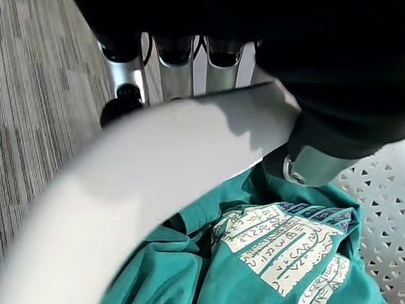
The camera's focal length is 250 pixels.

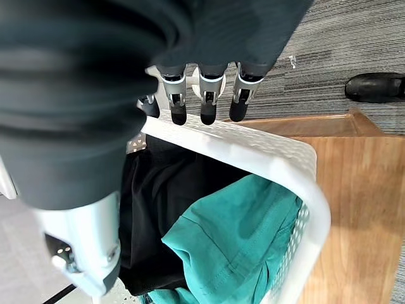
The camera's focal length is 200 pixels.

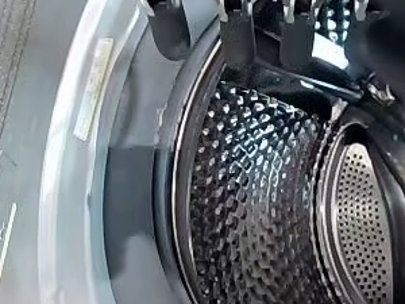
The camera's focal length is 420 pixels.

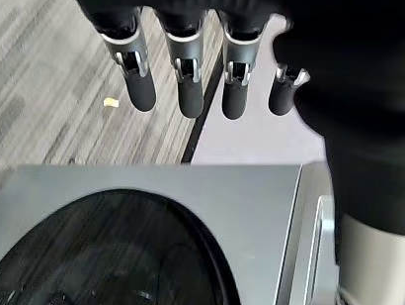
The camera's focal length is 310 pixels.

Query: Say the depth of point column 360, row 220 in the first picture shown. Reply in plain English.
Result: 206 millimeters.
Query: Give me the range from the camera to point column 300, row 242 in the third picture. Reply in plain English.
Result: Depth: 653 millimeters.
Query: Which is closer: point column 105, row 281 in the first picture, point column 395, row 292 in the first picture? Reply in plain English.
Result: Point column 105, row 281 in the first picture is in front.
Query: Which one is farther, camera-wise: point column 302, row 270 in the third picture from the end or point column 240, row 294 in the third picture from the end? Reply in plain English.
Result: Point column 240, row 294 in the third picture from the end is further away.
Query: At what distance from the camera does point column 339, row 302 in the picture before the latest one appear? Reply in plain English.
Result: Somewhere near 626 millimeters.
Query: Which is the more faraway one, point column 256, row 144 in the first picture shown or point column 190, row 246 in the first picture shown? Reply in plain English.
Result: Point column 190, row 246 in the first picture shown is the more distant one.
